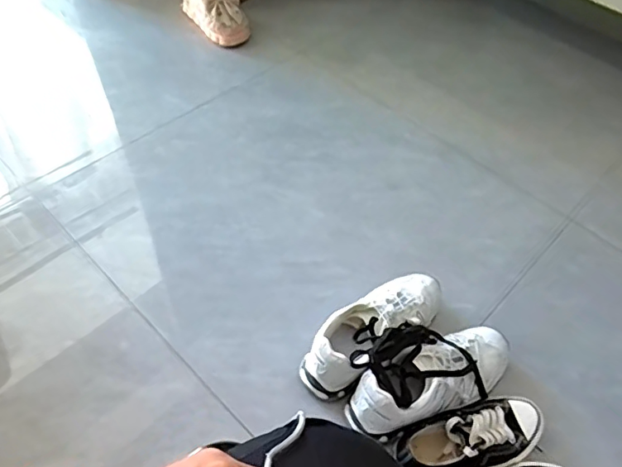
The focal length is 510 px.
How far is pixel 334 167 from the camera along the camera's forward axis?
1138 millimetres

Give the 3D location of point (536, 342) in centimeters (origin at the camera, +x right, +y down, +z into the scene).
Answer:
(39.7, 19.3, 92.5)

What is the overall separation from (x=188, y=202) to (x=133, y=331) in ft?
1.00

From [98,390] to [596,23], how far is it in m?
1.60

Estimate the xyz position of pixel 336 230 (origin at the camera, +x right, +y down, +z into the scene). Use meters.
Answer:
(0.049, -0.006, 1.023)

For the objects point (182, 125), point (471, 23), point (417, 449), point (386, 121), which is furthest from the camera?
point (471, 23)

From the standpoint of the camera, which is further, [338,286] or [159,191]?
[159,191]

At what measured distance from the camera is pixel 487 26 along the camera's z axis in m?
1.62

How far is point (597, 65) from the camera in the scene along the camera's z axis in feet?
4.87

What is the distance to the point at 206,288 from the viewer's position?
0.92 m

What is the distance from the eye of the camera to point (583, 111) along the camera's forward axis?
1.35 m

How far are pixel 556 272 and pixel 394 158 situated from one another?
41.3cm

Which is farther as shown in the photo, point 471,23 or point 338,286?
point 471,23

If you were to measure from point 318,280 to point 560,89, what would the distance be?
0.93 metres

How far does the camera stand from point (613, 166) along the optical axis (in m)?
1.24

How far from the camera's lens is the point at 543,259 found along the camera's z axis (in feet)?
3.47

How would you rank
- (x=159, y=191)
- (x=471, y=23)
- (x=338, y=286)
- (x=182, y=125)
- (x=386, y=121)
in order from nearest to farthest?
(x=338, y=286)
(x=159, y=191)
(x=182, y=125)
(x=386, y=121)
(x=471, y=23)

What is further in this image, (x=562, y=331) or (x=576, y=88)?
(x=576, y=88)

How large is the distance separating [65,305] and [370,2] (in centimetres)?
136.1

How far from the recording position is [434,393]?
2.424 ft

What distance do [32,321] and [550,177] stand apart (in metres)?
1.12

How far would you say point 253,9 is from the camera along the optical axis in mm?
1565

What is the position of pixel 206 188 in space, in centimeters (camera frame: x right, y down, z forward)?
(-21.9, -9.5, 106.0)
